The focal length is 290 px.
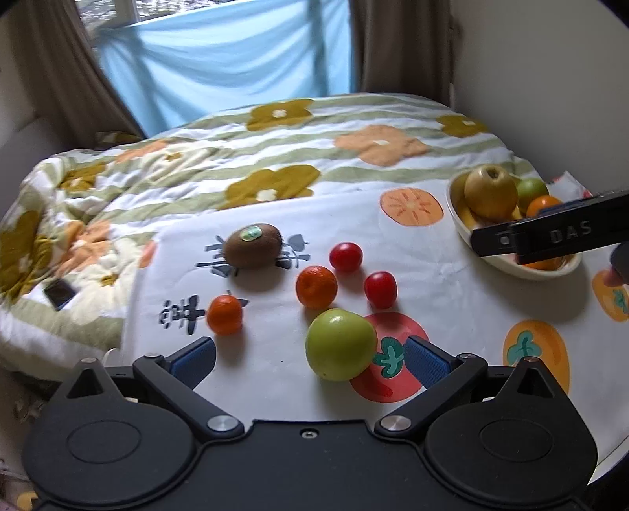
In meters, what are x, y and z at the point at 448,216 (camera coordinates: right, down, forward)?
(0.179, -0.073, 0.343)

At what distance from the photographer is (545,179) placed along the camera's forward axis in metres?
0.801

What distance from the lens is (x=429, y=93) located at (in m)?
1.271

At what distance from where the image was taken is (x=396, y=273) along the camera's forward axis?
294mm

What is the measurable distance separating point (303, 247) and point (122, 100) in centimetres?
156.6

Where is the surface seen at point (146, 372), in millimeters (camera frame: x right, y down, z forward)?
(-54, 33, 82)

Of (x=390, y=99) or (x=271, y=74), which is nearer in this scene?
(x=390, y=99)

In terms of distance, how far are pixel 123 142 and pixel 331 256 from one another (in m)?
1.550

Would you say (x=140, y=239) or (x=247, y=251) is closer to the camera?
(x=247, y=251)

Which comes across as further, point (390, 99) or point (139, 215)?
point (390, 99)

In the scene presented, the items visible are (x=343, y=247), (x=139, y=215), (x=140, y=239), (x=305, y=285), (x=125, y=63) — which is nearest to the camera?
(x=305, y=285)

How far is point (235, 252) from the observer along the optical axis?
0.974ft

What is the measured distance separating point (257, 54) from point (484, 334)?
1573mm

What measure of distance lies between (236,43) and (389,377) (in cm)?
159.4

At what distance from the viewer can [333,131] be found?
3.026ft

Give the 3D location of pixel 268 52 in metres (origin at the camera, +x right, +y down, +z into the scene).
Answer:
(-0.210, -1.134, 1.187)

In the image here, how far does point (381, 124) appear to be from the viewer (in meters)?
0.933

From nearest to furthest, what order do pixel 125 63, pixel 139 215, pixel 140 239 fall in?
1. pixel 140 239
2. pixel 139 215
3. pixel 125 63

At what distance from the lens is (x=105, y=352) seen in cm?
48.7

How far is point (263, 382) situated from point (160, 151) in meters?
1.049

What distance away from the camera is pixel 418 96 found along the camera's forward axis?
3.857 ft

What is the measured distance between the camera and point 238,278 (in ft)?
1.017

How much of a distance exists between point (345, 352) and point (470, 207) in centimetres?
26.1
